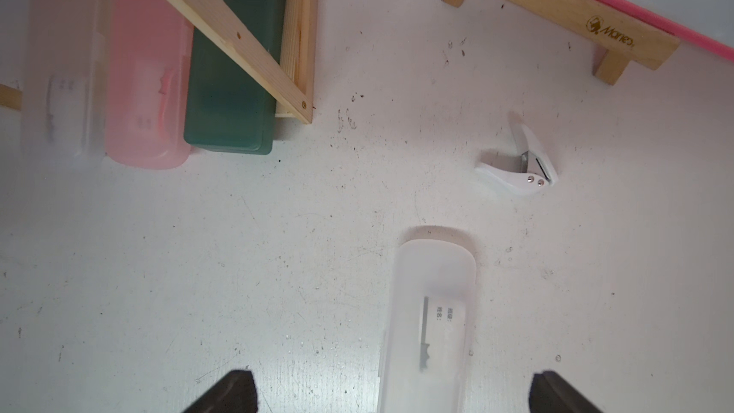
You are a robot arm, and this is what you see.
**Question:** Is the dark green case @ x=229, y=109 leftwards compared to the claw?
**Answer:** yes

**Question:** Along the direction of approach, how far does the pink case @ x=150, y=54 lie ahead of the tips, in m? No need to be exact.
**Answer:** 0.24 m

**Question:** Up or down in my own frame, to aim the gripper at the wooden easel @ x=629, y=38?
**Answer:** up

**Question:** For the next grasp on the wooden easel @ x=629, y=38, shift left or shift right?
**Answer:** right

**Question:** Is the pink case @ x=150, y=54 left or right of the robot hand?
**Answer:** left

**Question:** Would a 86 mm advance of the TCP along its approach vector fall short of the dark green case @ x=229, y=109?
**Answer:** yes

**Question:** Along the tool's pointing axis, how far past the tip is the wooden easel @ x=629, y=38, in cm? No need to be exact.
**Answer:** 19 cm

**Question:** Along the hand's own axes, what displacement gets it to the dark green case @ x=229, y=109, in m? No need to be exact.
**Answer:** left by 0.15 m / up by 0.06 m / forward by 0.20 m

